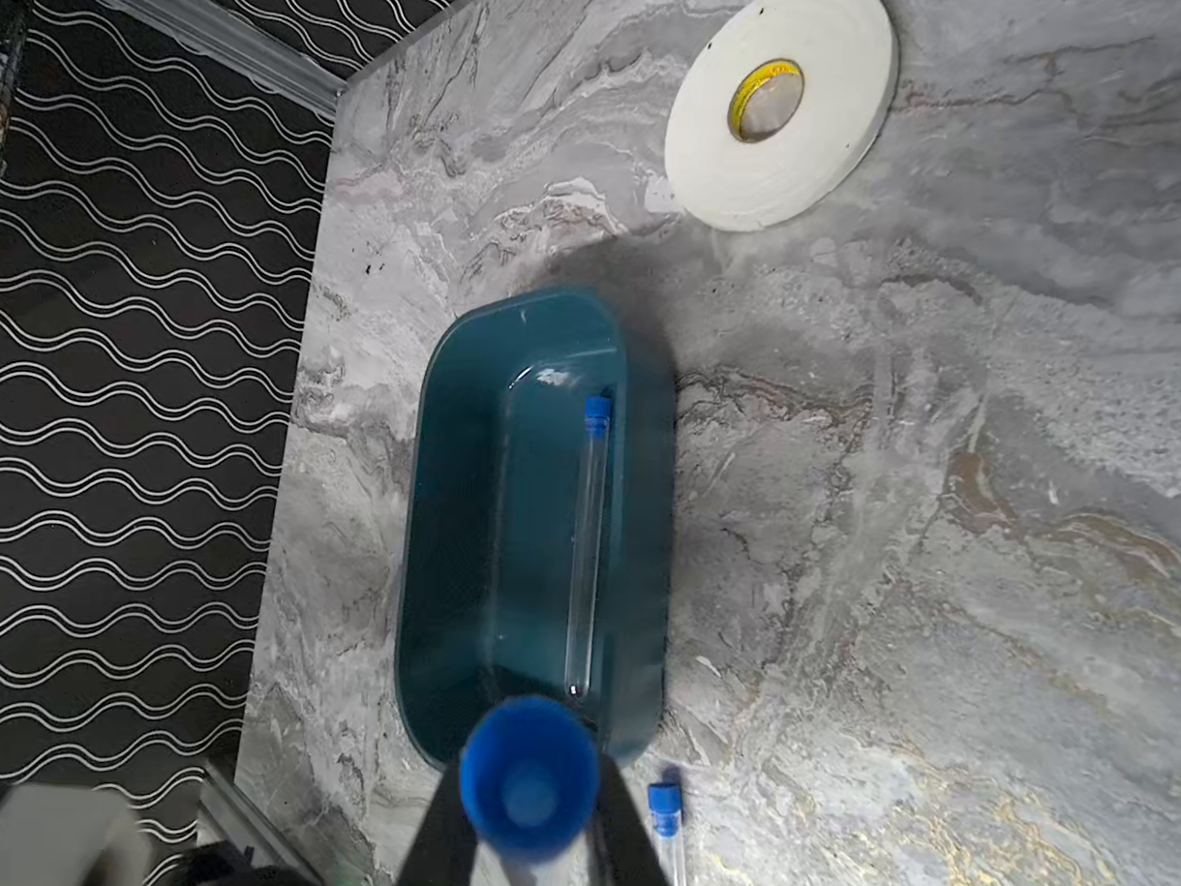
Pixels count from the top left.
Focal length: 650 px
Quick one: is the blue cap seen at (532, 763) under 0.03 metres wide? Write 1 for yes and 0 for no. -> 1
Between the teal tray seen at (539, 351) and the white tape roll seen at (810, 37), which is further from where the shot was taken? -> The teal tray.
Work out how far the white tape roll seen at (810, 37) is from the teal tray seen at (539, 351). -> 0.214 metres.
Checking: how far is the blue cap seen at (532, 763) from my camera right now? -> 0.077 metres.
